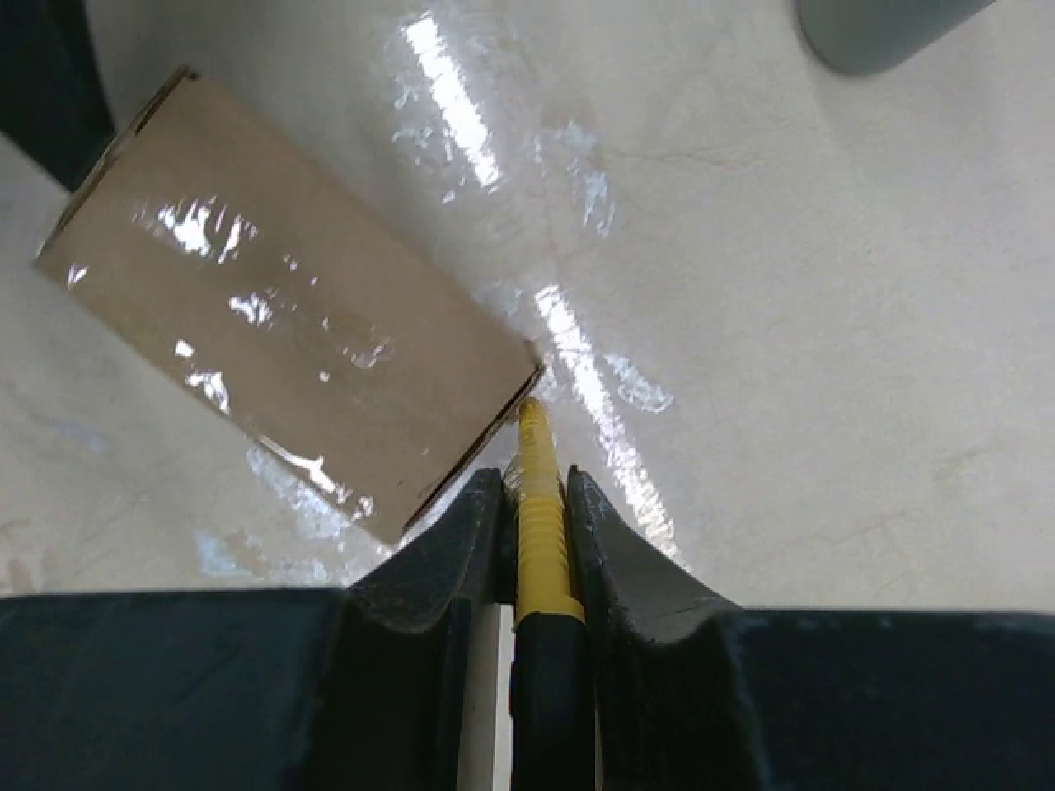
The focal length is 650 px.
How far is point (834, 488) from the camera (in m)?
0.275
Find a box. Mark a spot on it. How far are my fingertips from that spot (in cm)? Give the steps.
Where the fingertips would meet: pixel (534, 483), depth ≈ 14.9 cm
Box: pixel (218, 251), depth ≈ 15.3 cm
Ahead = object depth − fingertip depth = 15.3 − 14.9 = 0.4 cm
Right of the fingertips ≈ -7.5 cm
Down from the fingertips ≈ -5.4 cm
Distance = √(ahead² + right² + down²) = √(0.4² + (-7.5)² + (-5.4)²) = 9.3 cm
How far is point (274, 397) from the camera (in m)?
0.157
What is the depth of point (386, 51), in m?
0.246
